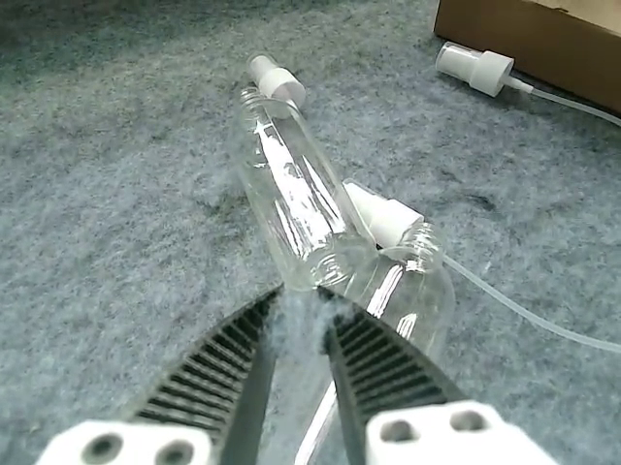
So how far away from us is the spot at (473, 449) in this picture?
approximately 7.2 cm
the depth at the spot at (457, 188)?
approximately 23.0 cm
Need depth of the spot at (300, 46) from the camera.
approximately 29.4 cm
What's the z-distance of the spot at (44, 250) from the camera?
approximately 20.6 cm
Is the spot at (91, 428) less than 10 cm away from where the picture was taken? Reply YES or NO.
YES
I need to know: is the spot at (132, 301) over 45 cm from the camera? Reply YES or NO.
NO
